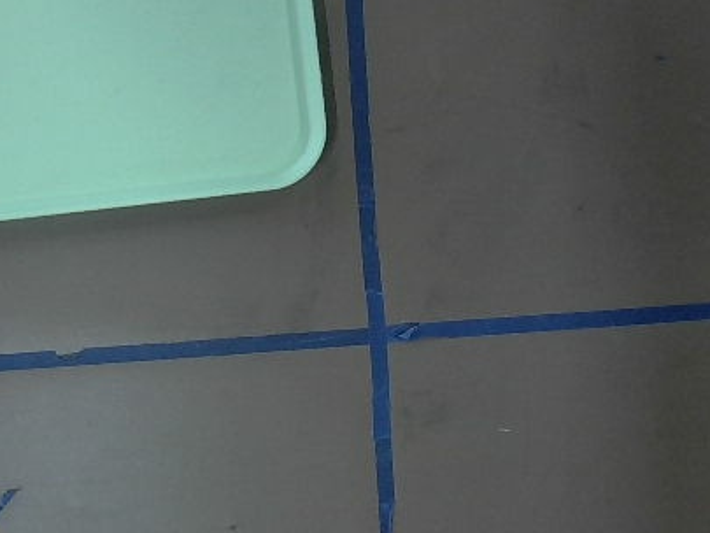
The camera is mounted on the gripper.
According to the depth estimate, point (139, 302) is 47.3 cm from the camera.
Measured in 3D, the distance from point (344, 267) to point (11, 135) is 20.8 cm.
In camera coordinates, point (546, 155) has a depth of 48.8 cm.
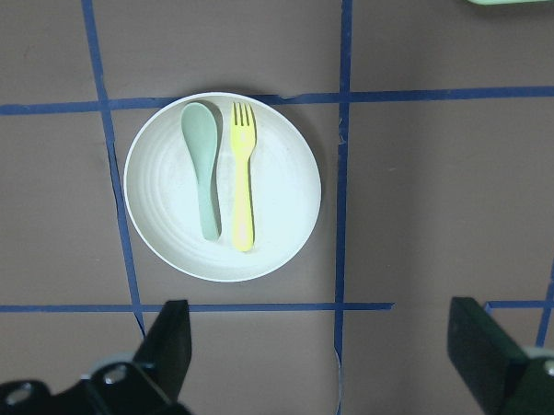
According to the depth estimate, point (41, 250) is 49.4 cm from the camera.
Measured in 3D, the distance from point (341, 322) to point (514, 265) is 20.4 cm.
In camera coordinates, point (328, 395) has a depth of 54.7 cm.
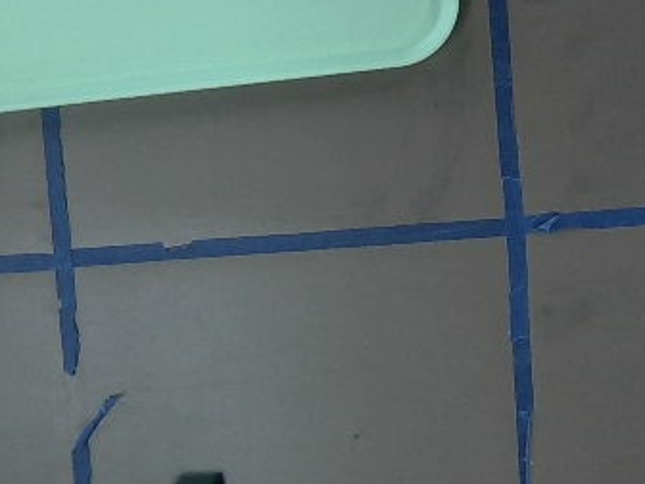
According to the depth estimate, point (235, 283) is 49.7 cm from the camera.
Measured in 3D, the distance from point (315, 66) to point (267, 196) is 7.5 cm.
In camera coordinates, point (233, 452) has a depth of 51.2 cm.
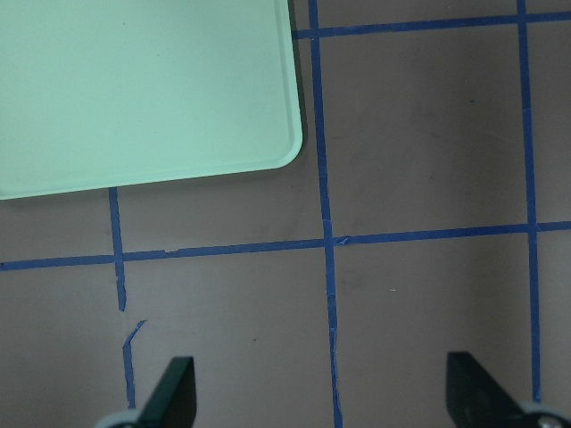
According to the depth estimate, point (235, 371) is 49.4 cm from the camera.
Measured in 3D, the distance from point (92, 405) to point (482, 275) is 49.0 cm.
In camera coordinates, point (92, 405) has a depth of 49.5 cm.
